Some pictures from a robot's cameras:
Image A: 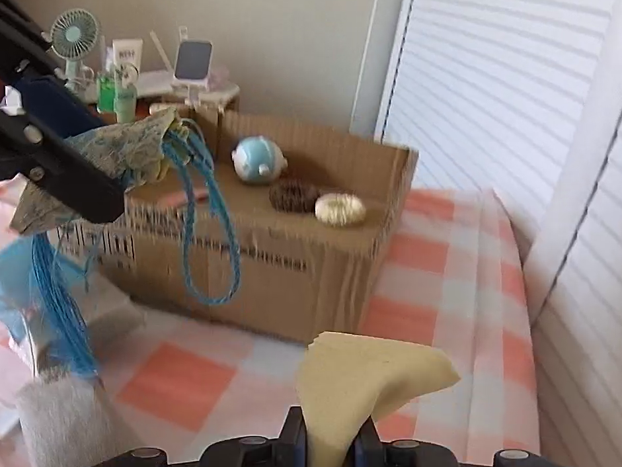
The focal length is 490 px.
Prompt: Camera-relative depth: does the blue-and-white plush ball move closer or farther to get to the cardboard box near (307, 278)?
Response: closer

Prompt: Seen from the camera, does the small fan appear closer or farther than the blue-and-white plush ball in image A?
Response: farther

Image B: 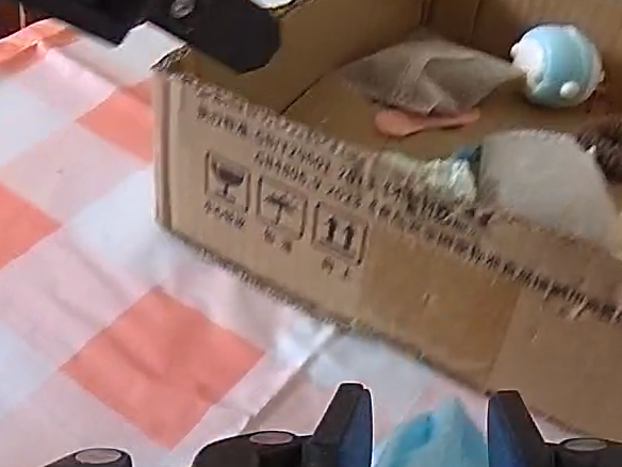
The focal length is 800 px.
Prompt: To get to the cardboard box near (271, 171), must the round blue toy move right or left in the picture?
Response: left

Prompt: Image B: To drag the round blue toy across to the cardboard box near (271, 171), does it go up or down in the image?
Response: down

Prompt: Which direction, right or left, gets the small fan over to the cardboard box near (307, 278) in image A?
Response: right

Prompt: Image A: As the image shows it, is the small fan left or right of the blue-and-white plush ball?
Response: left

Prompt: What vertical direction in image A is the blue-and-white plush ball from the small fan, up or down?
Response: down

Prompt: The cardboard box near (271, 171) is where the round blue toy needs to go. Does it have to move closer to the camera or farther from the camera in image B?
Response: closer

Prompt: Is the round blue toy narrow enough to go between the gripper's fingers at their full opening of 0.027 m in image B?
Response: nope

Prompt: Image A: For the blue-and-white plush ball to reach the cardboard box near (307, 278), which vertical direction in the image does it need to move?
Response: down

